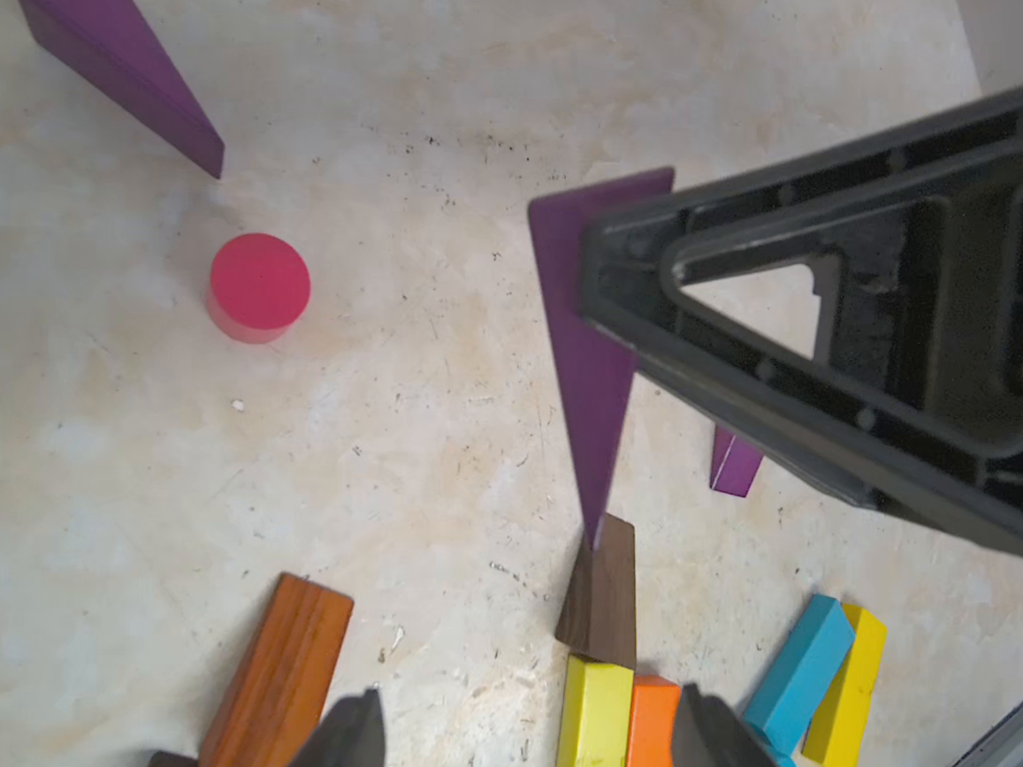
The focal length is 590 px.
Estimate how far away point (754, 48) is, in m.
0.374
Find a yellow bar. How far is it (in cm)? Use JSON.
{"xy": [595, 686], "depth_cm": 26.0}
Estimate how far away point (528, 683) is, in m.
0.261
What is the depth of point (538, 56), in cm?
29.0
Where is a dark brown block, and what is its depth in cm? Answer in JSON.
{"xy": [595, 623], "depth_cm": 25.5}
